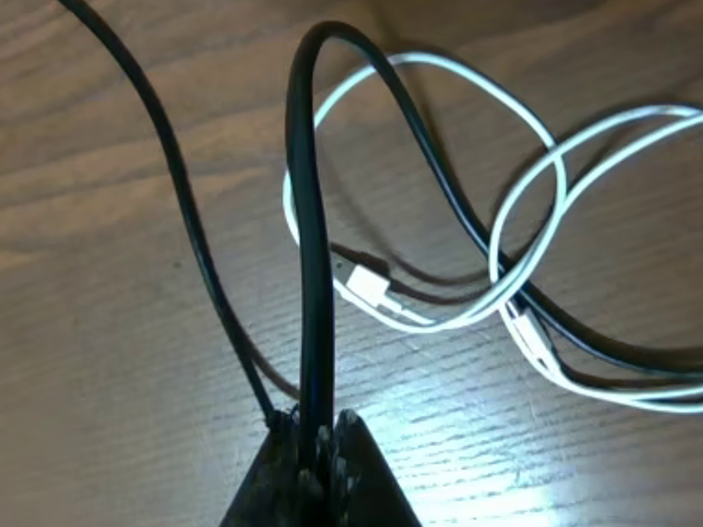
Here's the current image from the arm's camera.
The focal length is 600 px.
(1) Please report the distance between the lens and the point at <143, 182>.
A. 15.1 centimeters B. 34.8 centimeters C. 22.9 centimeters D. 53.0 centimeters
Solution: C. 22.9 centimeters
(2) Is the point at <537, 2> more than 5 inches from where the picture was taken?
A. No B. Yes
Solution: B. Yes
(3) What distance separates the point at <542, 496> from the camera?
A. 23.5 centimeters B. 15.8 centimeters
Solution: A. 23.5 centimeters
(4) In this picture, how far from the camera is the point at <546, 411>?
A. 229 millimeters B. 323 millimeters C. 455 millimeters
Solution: A. 229 millimeters
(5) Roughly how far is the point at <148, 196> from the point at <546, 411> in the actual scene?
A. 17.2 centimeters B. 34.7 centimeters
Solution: A. 17.2 centimeters
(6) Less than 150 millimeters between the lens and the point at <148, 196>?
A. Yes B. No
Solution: B. No
